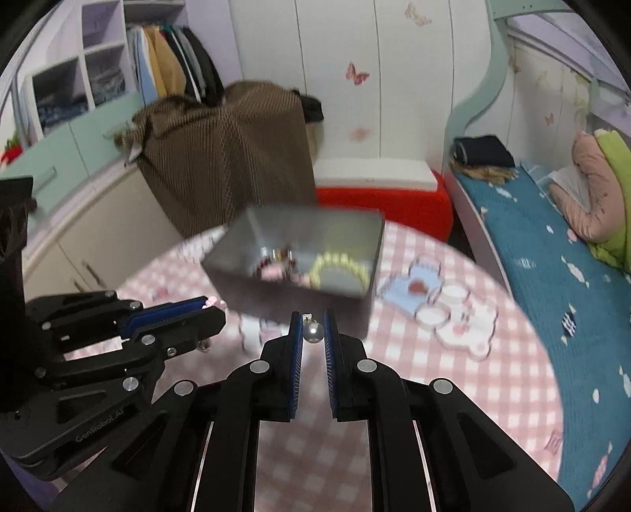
the spot at pixel (x=500, y=349) observed depth = 16.2 cm
the spot at pixel (x=389, y=356) distance from viewpoint = 18.5 cm
depth to the spot at pixel (x=446, y=266) = 24.4 cm
depth reading for the spot at pixel (x=167, y=203) = 85.4 cm
